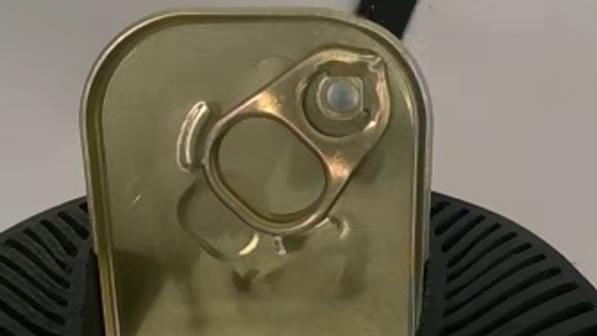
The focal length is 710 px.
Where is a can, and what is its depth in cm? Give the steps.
Pixel: (256, 138)
Opposite edges: (100, 283), (420, 283)
Apparent span = 420 − 100 = 320 px
Actual span ≈ 4.7 cm
Distance from the camera = focal length × actual span ÷ apparent span = 710 × 4.7 ÷ 320 = 10.4 cm
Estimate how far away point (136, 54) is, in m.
0.099
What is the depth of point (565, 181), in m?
0.307
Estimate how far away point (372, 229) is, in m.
0.101
